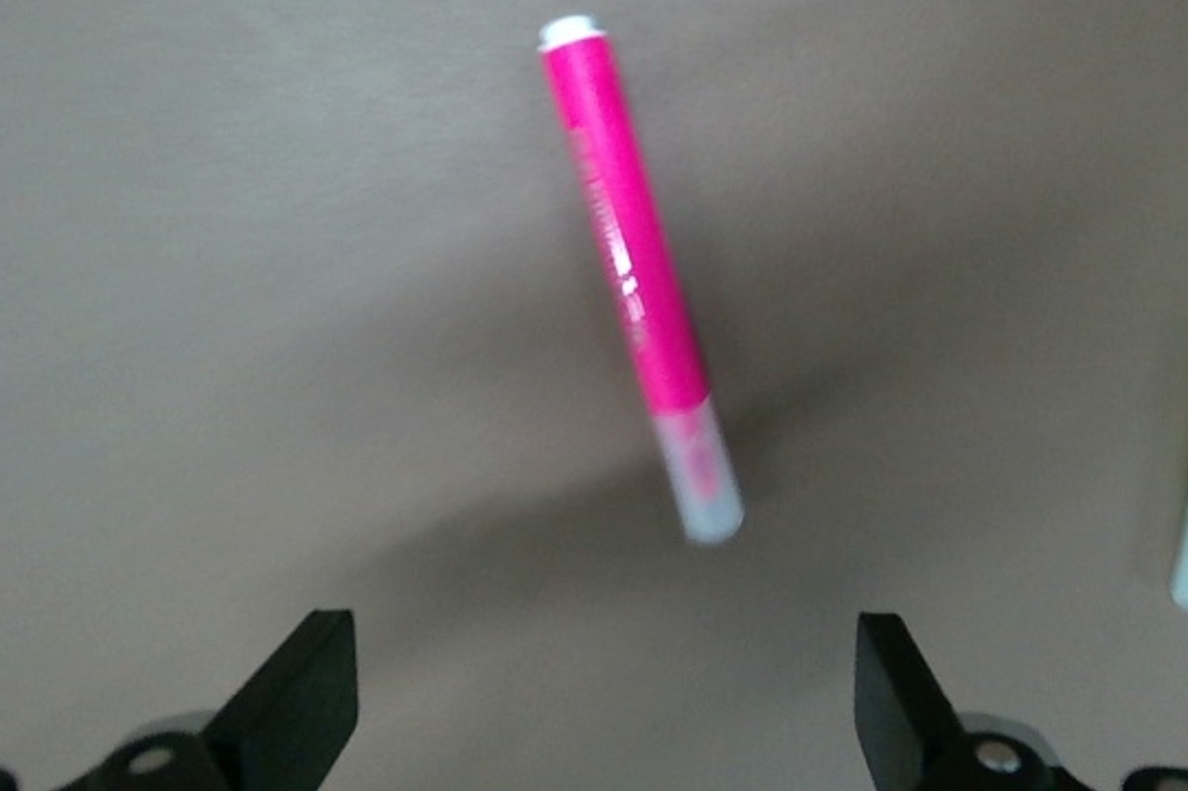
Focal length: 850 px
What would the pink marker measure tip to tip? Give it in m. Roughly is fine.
0.13

